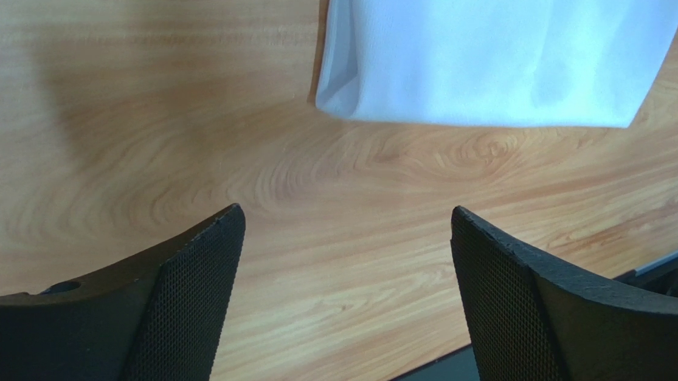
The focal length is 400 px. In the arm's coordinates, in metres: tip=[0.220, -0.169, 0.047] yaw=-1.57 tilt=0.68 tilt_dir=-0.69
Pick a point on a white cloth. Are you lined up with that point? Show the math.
White cloth: at (506, 33)
Spot straight below the gripper: (305, 177)
Offset right in the picture ≈ 0.088 m
Offset up in the picture ≈ 0.064 m
Picture right, in the arm's axes = (cos(yaw), sin(yaw)) = (cos(-1.57), sin(-1.57)) = (0.001, -1.000)
Picture up, in the arm's axes = (-sin(yaw), cos(yaw)) = (1.000, 0.001)
Move = offset right × picture right + offset up × picture up = 0.088 × (0.001, -1.000) + 0.064 × (1.000, 0.001) = (0.064, -0.088) m
Goal = tip + move = (0.220, -0.169) + (0.064, -0.088) = (0.284, -0.257) m
Length of the move = √(0.064² + (-0.088)²) = 0.109 m
Lined up (within 0.02 m)? 0.109 ≥ 0.02, so no
